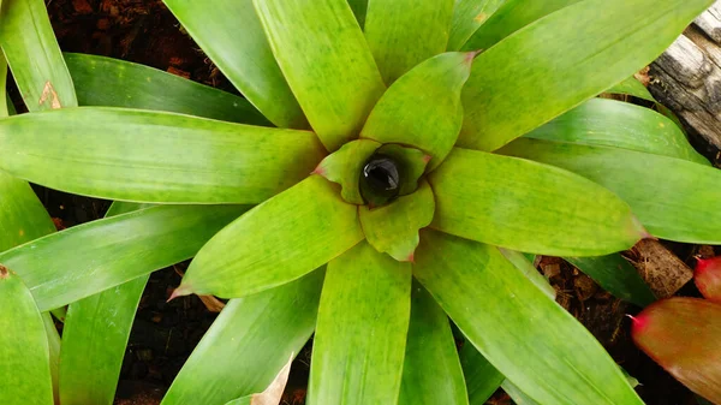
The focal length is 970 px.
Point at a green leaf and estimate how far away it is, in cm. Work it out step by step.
Pixel: (525, 206)
Edges: (431, 184), (643, 232)
Size in pixels = sqrt((643 - 431)**2 + (232 - 184)**2) = 217 px
True size ~ 16.5 cm
Distance from the camera = focal length * true size / size in pixels = 970 * 16.5 / 217 = 73.8 cm
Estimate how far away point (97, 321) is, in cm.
87.9
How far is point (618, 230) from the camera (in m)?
0.702
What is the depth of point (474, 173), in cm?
75.5
